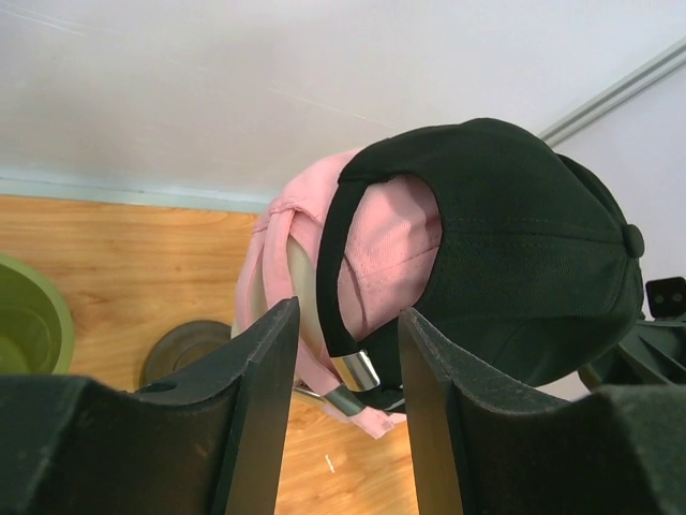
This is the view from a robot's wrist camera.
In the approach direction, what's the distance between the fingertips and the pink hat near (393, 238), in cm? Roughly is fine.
Something like 5 cm.
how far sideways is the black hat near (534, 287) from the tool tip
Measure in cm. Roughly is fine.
From here, 8 cm right.
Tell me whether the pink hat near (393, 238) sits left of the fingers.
No.
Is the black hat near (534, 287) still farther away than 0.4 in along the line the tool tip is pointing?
Yes.
